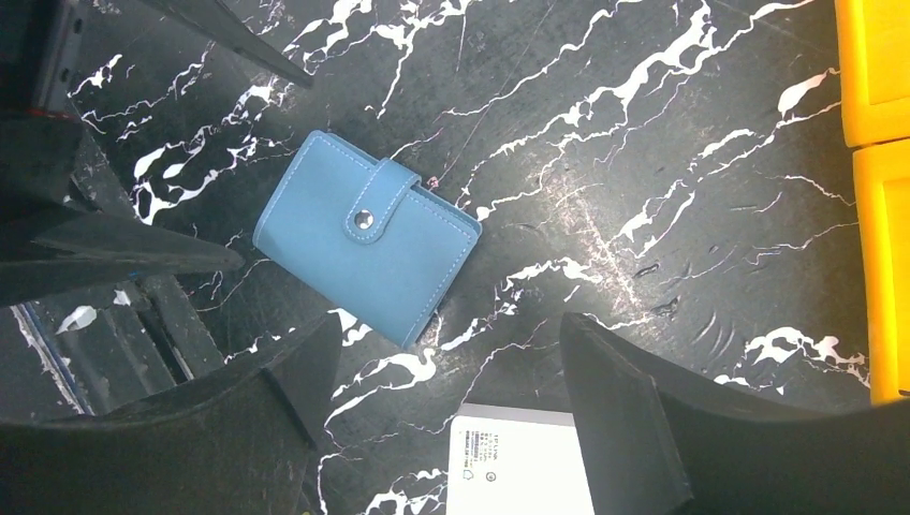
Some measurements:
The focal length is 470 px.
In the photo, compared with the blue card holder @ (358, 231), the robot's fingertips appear lower.
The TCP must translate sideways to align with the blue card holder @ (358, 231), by 4.6 centimeters left.
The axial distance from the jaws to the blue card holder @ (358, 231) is 8.2 centimeters.
